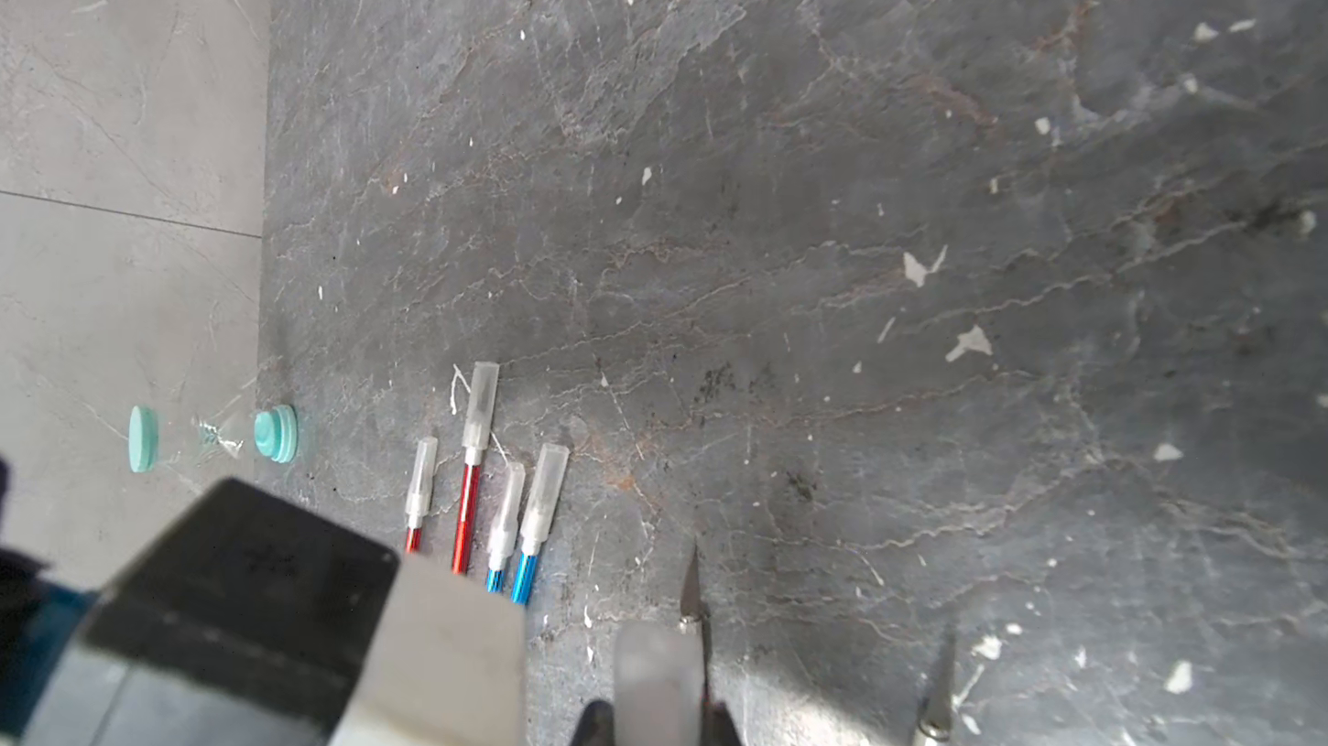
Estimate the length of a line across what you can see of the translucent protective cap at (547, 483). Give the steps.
Real size ≈ 4.7 cm
Endpoints: (529, 554), (557, 445)
Size in pixels = √((557 - 529)² + (554 - 445)²) = 113 px
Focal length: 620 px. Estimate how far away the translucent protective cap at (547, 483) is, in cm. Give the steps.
Distance = focal length × real size / size in pixels = 620 × 4.7 / 113 = 25.8 cm
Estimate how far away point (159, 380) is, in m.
0.568
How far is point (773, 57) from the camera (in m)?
0.203
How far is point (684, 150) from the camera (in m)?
0.228
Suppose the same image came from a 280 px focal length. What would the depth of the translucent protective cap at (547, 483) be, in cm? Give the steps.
Distance = focal length × real size / size in pixels = 280 × 4.7 / 113 = 11.6 cm
